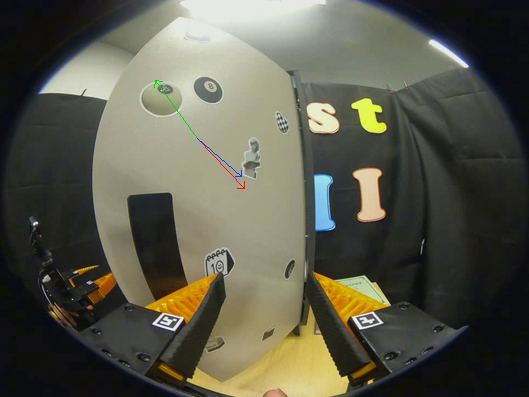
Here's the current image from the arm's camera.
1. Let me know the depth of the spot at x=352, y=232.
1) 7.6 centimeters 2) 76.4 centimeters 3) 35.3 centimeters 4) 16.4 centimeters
2)
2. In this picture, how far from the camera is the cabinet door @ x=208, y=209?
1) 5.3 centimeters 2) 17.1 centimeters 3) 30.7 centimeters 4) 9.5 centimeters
2)
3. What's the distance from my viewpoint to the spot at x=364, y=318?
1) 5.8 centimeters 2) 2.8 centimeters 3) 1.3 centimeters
1)
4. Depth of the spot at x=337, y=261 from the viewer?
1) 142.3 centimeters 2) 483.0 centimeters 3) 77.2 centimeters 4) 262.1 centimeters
3)
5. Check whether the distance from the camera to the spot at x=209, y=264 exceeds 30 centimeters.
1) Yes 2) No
2)
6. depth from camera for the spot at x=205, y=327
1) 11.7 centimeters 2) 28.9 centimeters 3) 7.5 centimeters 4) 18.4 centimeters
3)
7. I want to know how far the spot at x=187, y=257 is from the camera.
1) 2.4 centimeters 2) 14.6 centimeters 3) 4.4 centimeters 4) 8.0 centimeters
2)
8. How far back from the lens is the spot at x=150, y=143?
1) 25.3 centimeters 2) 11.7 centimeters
2)
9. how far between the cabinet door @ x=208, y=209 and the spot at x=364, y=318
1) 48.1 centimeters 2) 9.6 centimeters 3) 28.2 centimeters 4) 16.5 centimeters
4)
